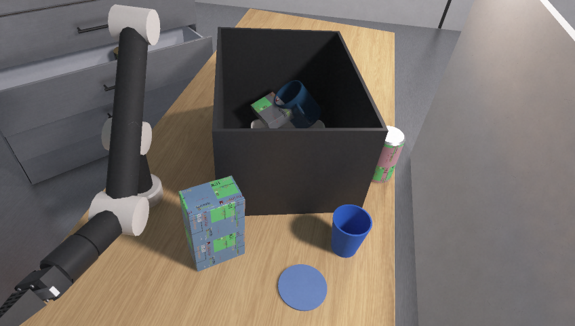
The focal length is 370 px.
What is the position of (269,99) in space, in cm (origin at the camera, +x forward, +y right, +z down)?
(93.6, -4.6, -16.1)

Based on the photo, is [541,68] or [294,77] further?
[294,77]

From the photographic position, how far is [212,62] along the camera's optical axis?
1.194m

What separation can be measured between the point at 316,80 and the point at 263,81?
0.145 meters

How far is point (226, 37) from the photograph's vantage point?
2.933 feet

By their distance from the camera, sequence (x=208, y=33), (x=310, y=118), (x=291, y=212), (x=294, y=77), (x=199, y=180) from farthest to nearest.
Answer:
(x=208, y=33) → (x=294, y=77) → (x=310, y=118) → (x=199, y=180) → (x=291, y=212)

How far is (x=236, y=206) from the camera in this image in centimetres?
58.5

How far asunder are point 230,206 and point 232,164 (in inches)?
3.88

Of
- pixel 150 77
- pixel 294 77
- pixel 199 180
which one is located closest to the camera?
pixel 199 180

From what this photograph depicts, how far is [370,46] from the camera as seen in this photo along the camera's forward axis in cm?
138.0

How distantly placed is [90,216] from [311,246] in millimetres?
386

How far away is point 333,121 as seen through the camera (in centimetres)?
96.8

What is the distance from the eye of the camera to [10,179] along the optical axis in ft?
5.090

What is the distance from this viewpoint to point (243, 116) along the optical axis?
0.993m

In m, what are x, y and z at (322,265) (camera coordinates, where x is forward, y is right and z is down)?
(0.684, 0.065, 0.190)

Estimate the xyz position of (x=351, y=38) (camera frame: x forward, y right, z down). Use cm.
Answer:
(141.9, 24.7, -48.0)

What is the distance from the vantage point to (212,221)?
0.579 metres

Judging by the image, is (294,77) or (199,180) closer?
(199,180)

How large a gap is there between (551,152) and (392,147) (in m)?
0.294

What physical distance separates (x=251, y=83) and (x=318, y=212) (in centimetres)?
41.7

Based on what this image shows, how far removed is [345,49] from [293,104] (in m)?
0.175

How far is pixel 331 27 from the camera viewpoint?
1478 millimetres

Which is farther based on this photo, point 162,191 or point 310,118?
point 310,118
